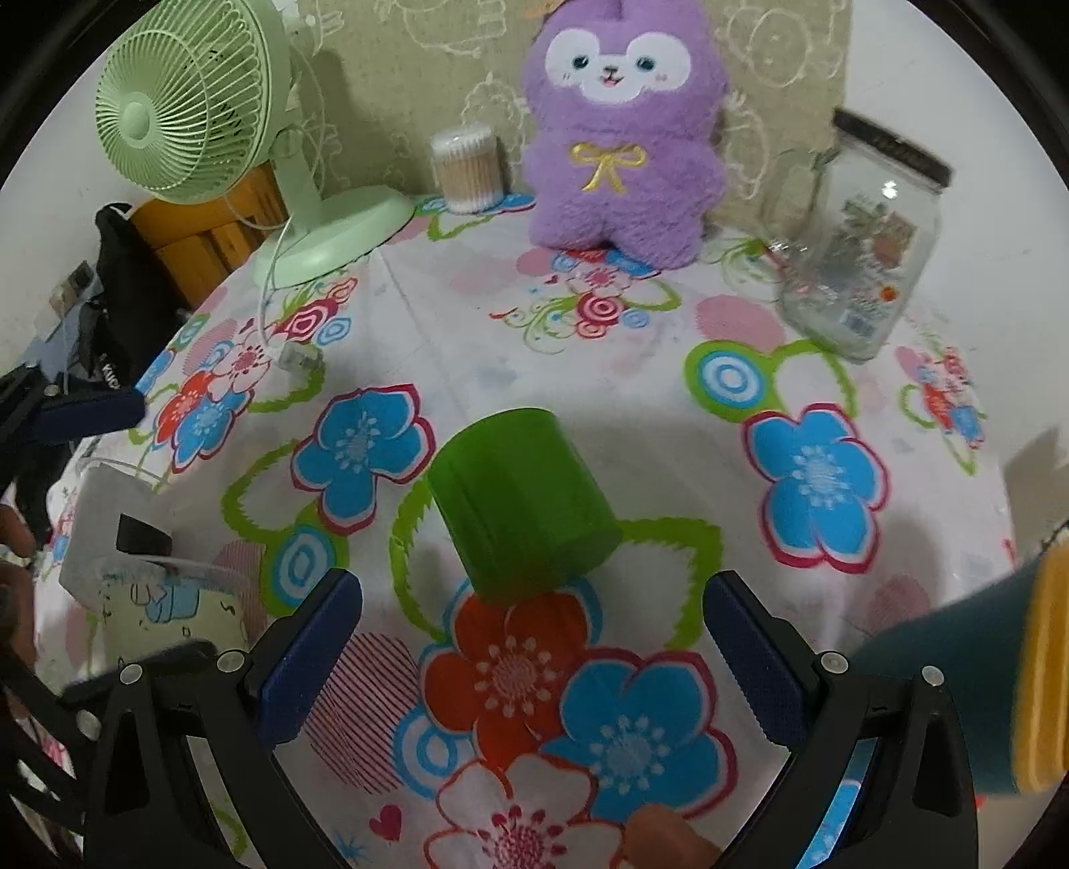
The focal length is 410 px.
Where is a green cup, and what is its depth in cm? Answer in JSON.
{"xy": [525, 498], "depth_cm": 11.2}
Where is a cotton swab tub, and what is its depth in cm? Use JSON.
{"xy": [467, 170], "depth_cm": 28.2}
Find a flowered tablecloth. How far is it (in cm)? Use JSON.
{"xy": [467, 349], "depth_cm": 21.4}
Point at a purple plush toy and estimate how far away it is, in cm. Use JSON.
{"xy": [622, 126], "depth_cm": 17.5}
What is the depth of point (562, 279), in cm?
24.3
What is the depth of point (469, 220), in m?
0.306
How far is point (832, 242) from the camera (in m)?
0.150
